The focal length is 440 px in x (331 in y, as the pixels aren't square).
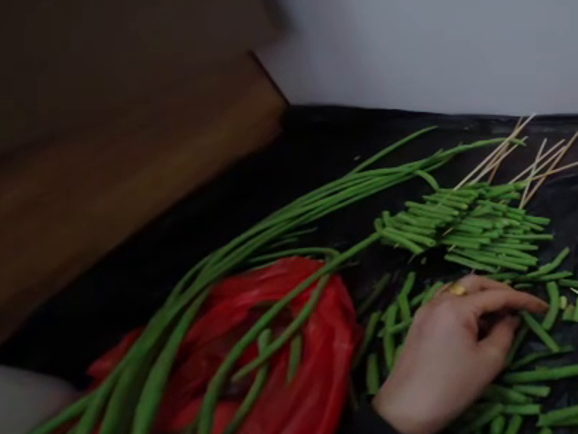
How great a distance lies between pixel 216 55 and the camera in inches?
23.22

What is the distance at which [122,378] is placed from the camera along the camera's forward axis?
43.6 centimetres

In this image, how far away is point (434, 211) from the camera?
0.40 meters

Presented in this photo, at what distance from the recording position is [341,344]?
0.37 metres

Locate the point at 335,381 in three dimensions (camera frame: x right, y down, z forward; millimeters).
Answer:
(32, 146, 353)

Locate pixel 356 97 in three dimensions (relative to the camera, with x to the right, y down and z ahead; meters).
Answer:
(0.071, -0.216, 0.652)

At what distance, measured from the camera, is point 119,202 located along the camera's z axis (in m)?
0.56

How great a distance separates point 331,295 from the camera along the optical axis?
1.324 ft

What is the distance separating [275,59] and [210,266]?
14.20 inches

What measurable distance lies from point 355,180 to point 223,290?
18.7 centimetres

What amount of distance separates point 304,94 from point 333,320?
0.46 m

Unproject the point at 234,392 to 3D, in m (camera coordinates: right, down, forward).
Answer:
(-0.029, 0.167, 0.423)

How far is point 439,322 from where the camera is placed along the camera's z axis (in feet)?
0.95

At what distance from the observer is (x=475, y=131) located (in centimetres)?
58.1

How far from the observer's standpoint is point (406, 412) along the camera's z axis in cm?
26.9
